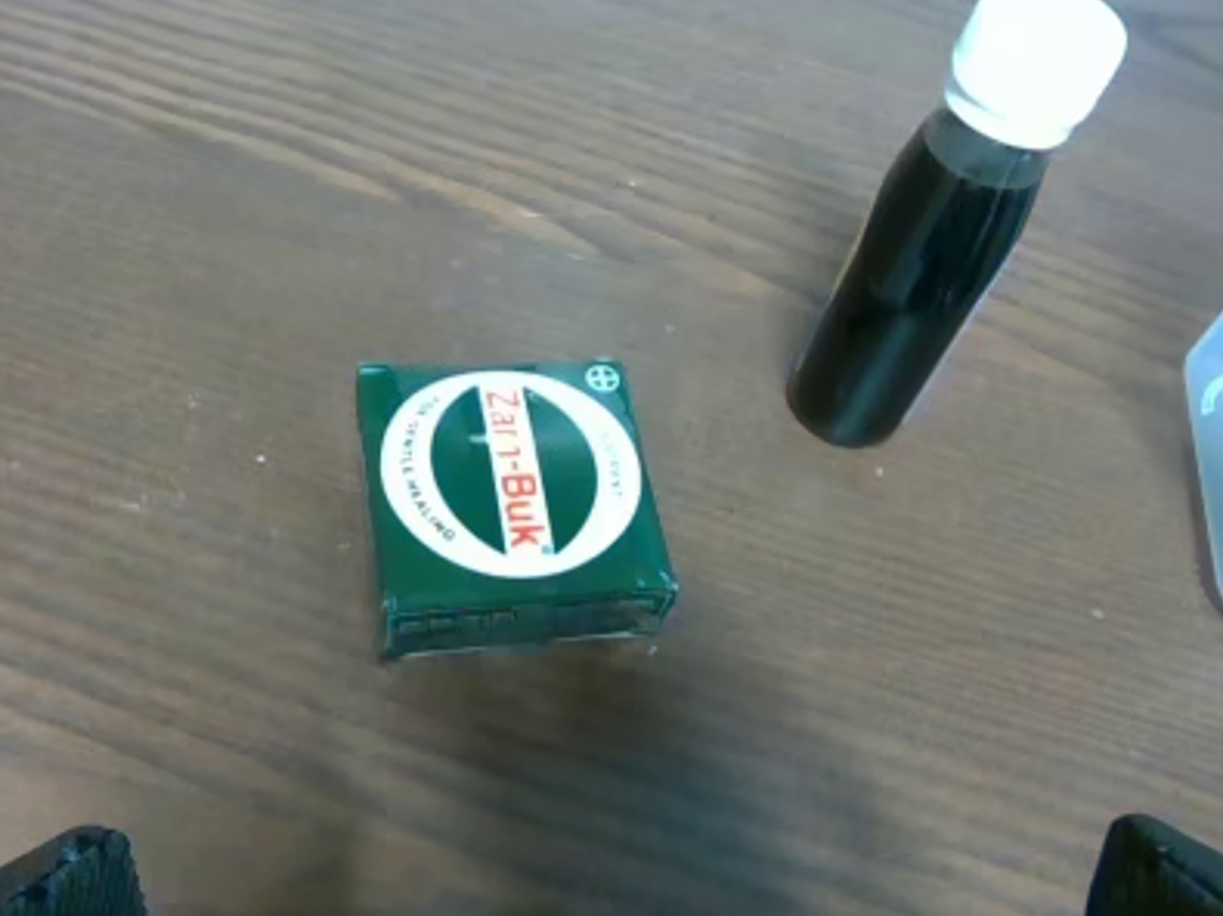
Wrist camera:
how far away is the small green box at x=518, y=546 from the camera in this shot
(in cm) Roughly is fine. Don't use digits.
Twenty-one centimetres.

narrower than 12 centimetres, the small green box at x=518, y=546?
Yes.

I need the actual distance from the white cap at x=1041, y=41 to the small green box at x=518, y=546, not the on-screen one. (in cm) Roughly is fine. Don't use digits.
Fourteen centimetres.

